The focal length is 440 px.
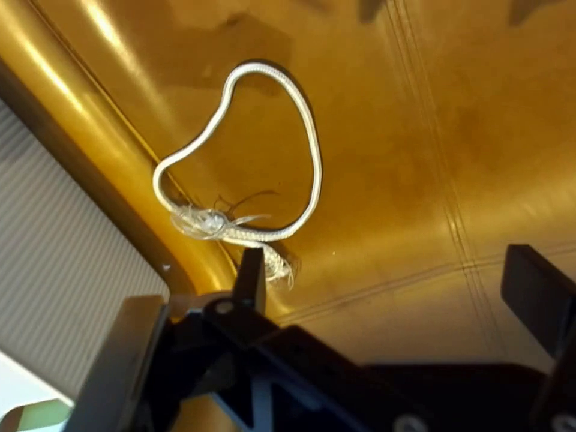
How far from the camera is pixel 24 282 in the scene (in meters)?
0.311

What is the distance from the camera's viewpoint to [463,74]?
316 mm

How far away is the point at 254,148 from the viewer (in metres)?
0.366

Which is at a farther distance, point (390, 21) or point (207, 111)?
point (207, 111)

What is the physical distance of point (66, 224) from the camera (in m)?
0.363

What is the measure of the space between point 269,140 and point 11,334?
0.224 metres

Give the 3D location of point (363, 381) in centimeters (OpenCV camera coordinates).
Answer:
(1.4, 3.1, 8.2)

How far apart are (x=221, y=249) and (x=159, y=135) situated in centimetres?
12.7

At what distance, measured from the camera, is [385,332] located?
404 millimetres

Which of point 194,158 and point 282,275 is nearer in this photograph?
point 194,158

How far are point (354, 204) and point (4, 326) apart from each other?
0.273 metres

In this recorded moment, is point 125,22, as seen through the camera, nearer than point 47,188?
Yes

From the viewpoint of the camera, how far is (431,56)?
310mm

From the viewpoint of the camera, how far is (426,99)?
329mm

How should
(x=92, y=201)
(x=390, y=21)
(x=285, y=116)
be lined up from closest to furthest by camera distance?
(x=390, y=21), (x=285, y=116), (x=92, y=201)

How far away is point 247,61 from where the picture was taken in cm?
32.4

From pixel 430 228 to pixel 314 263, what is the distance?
0.375 feet

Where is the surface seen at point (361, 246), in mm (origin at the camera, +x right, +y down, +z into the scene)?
(70, 29, 414)

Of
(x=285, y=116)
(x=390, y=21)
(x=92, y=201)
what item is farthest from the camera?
(x=92, y=201)

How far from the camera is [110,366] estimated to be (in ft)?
0.307

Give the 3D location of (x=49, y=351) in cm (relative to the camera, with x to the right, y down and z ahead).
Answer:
(-16.4, 9.4, 31.1)

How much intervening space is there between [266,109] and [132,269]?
200 mm

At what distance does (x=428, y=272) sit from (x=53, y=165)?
34.0cm
